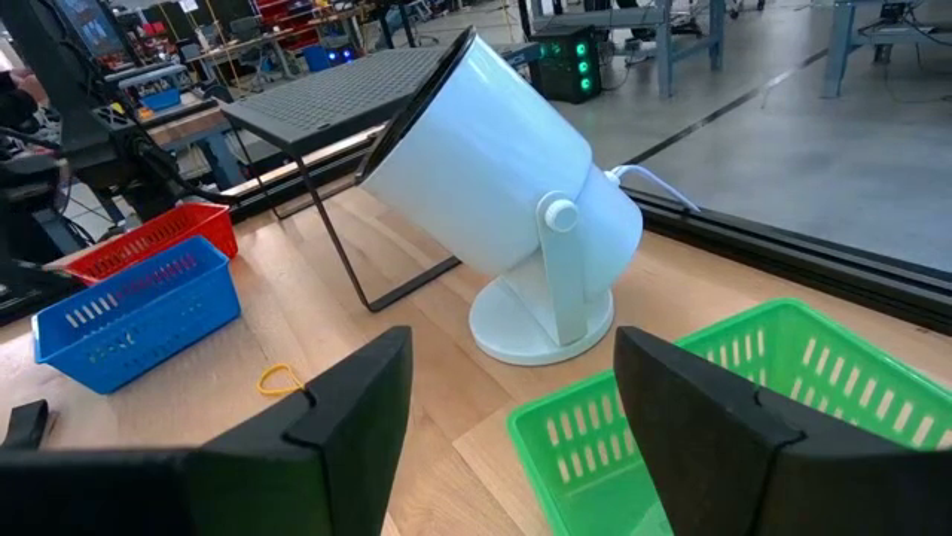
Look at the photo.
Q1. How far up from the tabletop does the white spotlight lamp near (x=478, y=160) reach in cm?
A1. About 18.5 cm

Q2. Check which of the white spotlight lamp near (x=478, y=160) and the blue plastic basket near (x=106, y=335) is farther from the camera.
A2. The blue plastic basket

